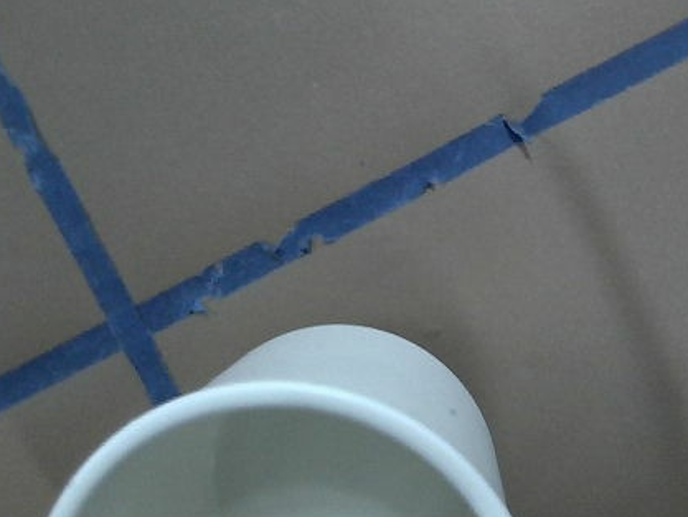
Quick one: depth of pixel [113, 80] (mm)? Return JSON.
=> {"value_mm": 226}
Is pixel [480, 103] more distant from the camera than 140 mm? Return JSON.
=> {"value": true}
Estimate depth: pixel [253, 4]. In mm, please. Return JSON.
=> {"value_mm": 218}
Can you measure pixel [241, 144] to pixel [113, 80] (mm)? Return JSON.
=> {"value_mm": 42}
